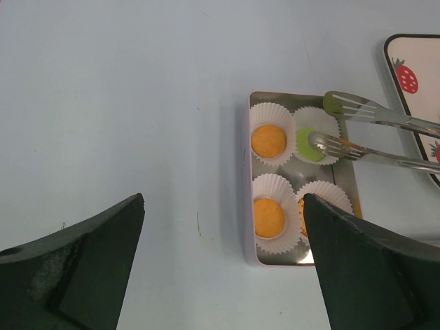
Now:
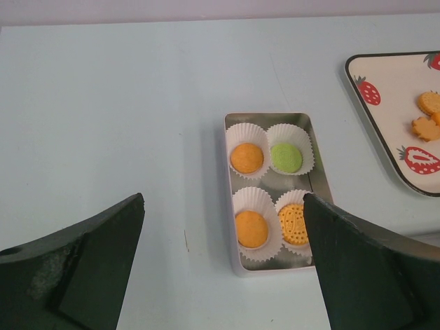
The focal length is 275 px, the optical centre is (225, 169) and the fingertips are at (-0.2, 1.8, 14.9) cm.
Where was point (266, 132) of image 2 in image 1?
[292, 115]
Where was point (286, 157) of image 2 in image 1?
[311, 144]
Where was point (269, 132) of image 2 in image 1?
[295, 115]
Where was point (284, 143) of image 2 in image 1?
[311, 128]
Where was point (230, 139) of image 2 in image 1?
[253, 119]
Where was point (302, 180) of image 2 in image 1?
[326, 171]
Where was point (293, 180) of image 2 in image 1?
[317, 170]
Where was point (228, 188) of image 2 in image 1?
[248, 171]
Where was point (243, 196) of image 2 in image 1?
[262, 183]
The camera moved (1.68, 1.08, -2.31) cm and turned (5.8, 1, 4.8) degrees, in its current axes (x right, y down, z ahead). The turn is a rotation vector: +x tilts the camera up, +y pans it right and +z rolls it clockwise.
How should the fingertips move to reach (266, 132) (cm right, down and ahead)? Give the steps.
Same point in image 1: (292, 115)
Lens distortion: small
Without the rotation = (292, 115) rotated by (-5.8, -1, -4.8) degrees = (282, 138)
Parallax in x = 282 - 266 = 16 px
Pixels from centre = 282 - 225 = 57 px
Depth = (focal length * move right - pixels from centre * move ahead) / parallax = (275 * 1.68 - 57 * (-2.31)) / 16 = (462 - (-131.67)) / 16 = 593.67 / 16 = 37.1 cm
Right of the camera = (x - centre x) * depth / focal length = (266 - 225) * 37.1 / 275 = 5.5 cm
Down from the camera = (y - centre y) * depth / focal length = (132 - 169) * 37.1 / 275 = -5.0 cm
From the fingertips = (right, down, depth) - fingertips = (5.5, -5.0, 37.1) - (-0.2, 1.8, 14.9) = (5.7, -6.8, 22.2) cm
Between the fingers? no
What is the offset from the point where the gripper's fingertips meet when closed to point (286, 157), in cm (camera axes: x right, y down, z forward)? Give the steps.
Same point in image 1: (311, 144)
Lens distortion: small
Without the rotation = (311, 144) rotated by (-5.8, -1, -4.8) degrees = (304, 165)
Parallax in x = 304 - 286 = 18 px
Pixels from centre = 304 - 225 = 79 px
Depth = (focal length * move right - pixels from centre * move ahead) / parallax = (275 * 1.68 - 79 * (-2.31)) / 18 = (462 - (-182.49)) / 18 = 644.49 / 18 = 35.8 cm
Right of the camera = (x - centre x) * depth / focal length = (286 - 225) * 35.8 / 275 = 7.9 cm
Down from the camera = (y - centre y) * depth / focal length = (157 - 169) * 35.8 / 275 = -1.6 cm
From the fingertips = (right, down, depth) - fingertips = (7.9, -1.6, 35.8) - (-0.2, 1.8, 14.9) = (8.1, -3.4, 20.9) cm
Between the fingers? no
